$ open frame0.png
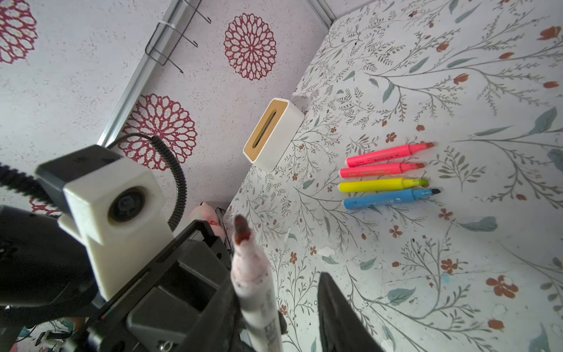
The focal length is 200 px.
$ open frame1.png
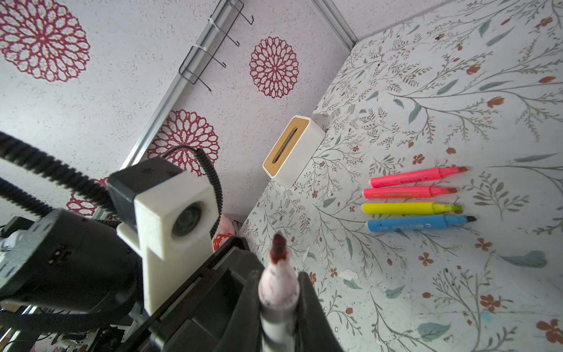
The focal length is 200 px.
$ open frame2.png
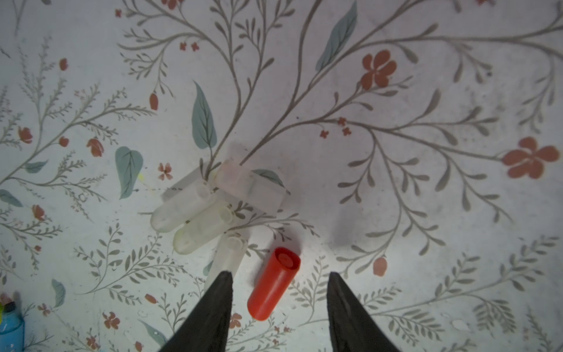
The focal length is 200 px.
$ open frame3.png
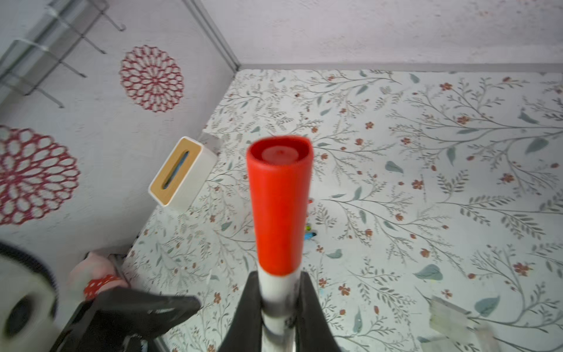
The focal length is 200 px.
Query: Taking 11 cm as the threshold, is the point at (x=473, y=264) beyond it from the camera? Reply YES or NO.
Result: YES
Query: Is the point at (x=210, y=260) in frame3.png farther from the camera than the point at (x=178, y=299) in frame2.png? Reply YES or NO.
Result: YES
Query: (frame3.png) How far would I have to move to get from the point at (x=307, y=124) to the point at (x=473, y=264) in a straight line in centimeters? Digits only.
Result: 36.6
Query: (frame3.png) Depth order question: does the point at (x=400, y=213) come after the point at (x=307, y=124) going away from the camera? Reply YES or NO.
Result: NO
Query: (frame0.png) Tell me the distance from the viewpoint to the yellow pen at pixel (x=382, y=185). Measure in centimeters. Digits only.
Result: 27.3
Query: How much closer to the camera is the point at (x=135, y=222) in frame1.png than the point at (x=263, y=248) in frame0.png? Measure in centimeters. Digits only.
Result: 33.1
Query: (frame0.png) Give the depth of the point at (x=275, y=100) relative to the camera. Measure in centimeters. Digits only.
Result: 56.2
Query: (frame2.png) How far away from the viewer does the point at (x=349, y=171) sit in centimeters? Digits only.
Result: 10.1
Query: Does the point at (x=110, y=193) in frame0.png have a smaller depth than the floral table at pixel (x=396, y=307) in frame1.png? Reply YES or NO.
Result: YES
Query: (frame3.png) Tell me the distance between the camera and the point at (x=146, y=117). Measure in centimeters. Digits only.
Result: 59.3
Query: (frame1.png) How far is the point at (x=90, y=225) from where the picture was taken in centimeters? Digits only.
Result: 14.8
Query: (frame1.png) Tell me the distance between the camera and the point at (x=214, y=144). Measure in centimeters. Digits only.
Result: 64.1
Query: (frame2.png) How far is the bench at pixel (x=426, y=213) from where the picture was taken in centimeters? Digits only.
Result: 9.8
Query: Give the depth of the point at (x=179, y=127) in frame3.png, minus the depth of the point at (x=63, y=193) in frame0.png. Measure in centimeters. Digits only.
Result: 58.8
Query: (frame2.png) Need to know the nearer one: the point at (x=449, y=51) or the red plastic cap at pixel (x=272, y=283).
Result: point at (x=449, y=51)
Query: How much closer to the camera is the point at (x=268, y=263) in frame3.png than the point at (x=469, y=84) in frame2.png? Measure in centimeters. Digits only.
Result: 2.2
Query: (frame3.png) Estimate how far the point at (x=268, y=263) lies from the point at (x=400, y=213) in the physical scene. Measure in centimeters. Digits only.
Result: 33.0
